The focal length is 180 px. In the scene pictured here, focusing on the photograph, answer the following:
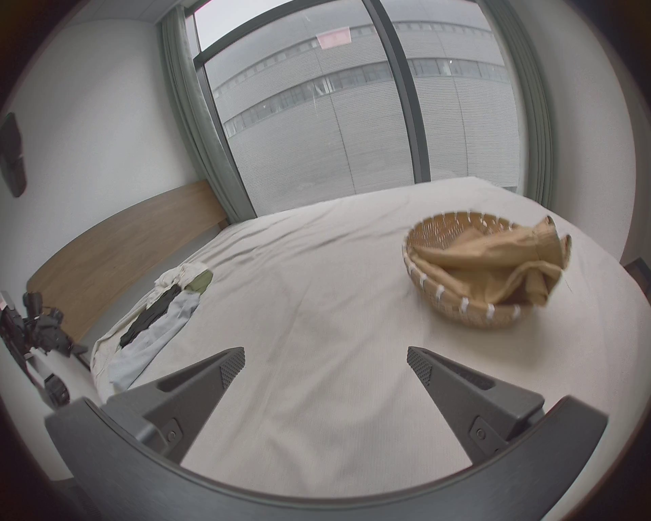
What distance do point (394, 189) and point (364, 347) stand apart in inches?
42.30

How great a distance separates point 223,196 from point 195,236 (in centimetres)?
41.9

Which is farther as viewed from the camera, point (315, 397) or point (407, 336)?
point (407, 336)

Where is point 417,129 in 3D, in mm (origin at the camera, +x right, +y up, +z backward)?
(583, 814, -843)

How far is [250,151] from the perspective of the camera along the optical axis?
1.197 metres

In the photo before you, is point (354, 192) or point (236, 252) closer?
point (236, 252)

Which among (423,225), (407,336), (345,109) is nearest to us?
(407,336)

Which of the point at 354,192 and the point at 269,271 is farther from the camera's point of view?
the point at 354,192

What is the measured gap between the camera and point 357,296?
1.150 feet

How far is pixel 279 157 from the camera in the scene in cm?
119.7

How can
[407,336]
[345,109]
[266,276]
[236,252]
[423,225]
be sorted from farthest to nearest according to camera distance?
[345,109] > [236,252] > [266,276] > [423,225] > [407,336]

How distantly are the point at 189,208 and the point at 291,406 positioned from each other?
1.409m

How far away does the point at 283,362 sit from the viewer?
265 millimetres

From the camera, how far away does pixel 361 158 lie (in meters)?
1.104

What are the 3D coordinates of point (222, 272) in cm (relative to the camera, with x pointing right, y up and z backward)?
(-40.8, -4.8, -64.5)

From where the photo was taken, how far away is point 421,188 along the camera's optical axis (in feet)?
3.068

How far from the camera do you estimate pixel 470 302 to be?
173 mm

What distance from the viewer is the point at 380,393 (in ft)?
0.604

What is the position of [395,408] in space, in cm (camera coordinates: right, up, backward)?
(8.6, -17.7, -16.2)

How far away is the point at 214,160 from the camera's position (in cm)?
109.8

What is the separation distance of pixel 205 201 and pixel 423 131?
164.5 centimetres

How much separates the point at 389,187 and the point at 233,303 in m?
1.211

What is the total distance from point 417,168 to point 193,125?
168.8 cm
